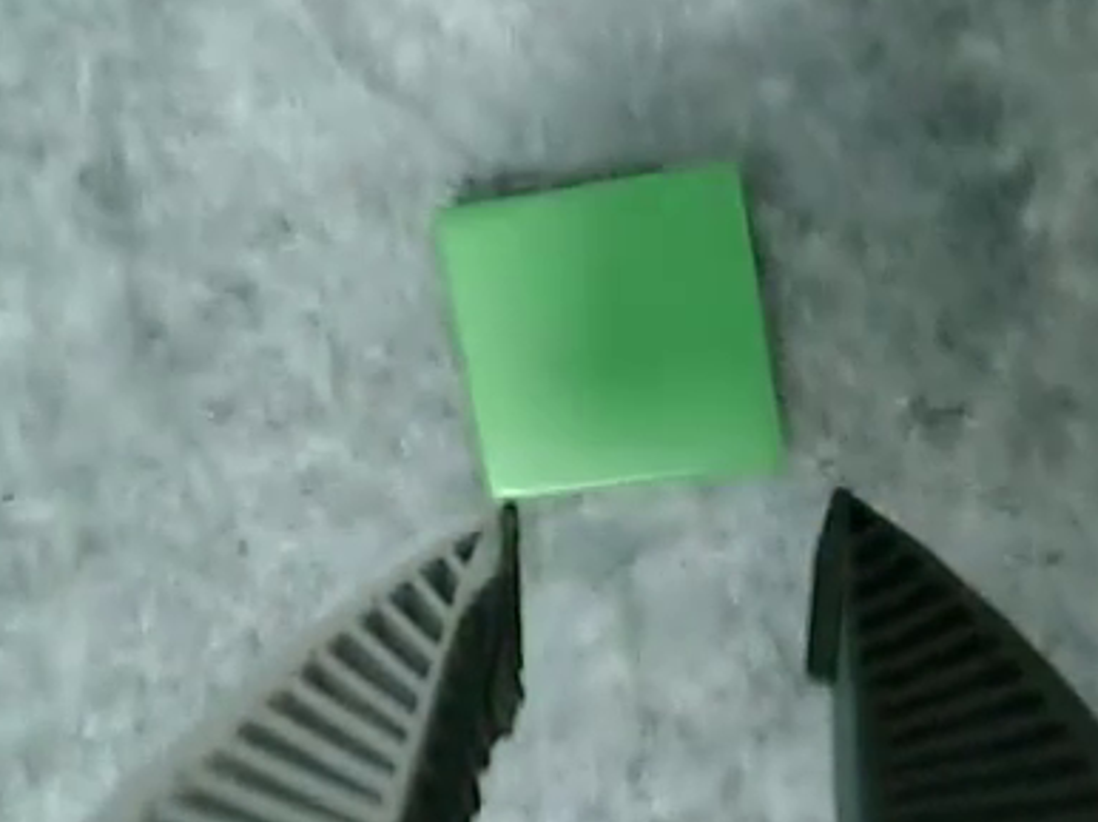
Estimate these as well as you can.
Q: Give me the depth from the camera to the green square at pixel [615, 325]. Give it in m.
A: About 0.144 metres
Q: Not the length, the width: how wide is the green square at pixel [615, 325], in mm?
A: About 35 millimetres
